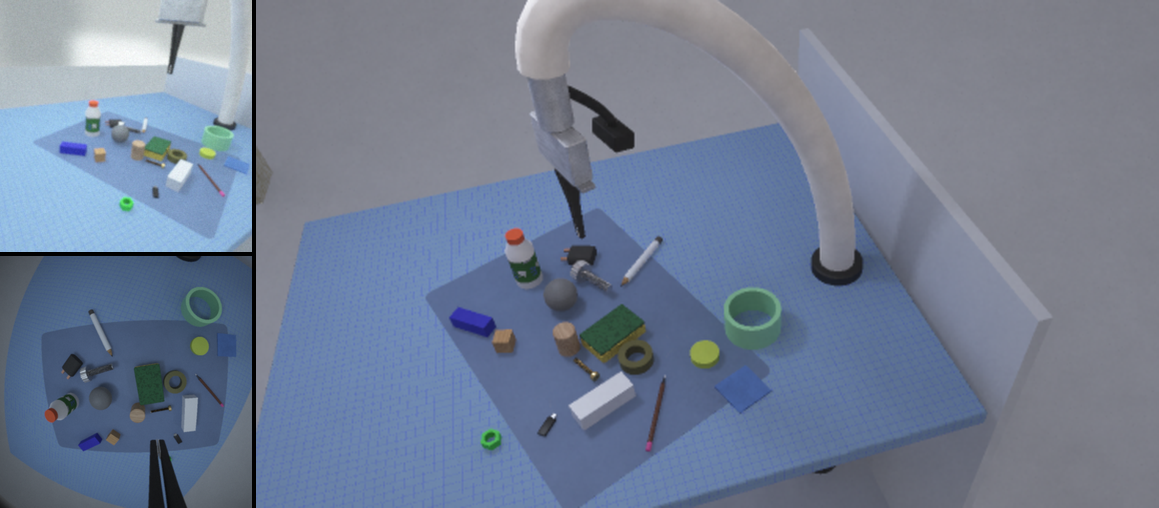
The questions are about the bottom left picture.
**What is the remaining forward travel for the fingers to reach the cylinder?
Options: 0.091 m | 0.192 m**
0.192 m

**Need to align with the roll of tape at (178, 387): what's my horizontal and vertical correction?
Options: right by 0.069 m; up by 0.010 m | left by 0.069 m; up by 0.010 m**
right by 0.069 m; up by 0.010 m

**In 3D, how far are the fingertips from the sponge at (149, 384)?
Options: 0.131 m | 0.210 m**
0.210 m

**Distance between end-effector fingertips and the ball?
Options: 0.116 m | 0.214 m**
0.214 m

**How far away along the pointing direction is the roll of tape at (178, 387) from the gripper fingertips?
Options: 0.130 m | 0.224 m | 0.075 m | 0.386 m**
0.224 m

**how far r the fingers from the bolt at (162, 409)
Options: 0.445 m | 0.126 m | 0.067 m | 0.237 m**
0.237 m

